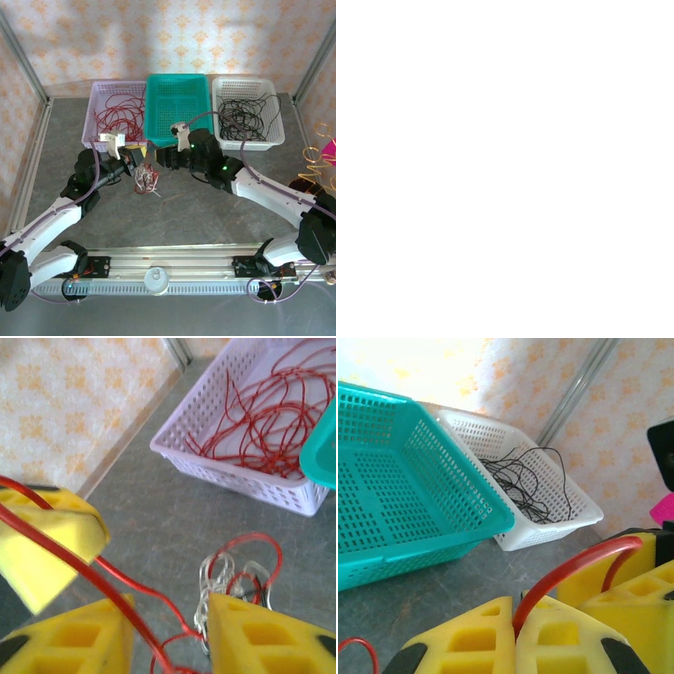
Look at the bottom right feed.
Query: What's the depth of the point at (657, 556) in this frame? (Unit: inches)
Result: 5.8 in.
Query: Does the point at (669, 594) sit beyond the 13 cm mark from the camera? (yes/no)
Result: No.
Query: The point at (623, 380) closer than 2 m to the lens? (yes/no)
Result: Yes.
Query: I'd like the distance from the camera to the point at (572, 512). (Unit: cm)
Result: 62.0 cm.
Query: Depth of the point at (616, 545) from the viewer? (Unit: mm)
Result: 76 mm.
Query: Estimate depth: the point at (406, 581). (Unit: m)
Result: 0.364 m.
